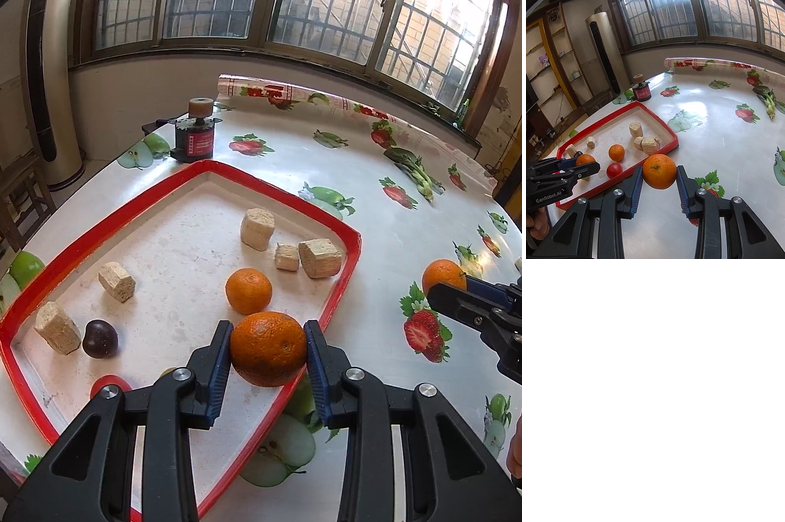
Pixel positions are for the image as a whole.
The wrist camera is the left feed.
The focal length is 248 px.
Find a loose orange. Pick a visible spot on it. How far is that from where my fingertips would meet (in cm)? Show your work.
Where the fingertips would meet: pixel (267, 327), depth ≈ 13.1 cm
Loose orange: pixel (249, 290), depth ≈ 17.5 cm
Forward = object depth - fingertip depth = 17.5 - 13.1 = 4.4 cm
Right of the fingertips ≈ -1.3 cm
Down from the fingertips ≈ -1.6 cm
Distance = √(forward² + right² + down²) = √(4.4² + (-1.3)² + (-1.6)²) = 4.9 cm
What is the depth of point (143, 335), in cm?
16.4
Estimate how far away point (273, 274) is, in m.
0.222
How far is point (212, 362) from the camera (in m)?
0.087
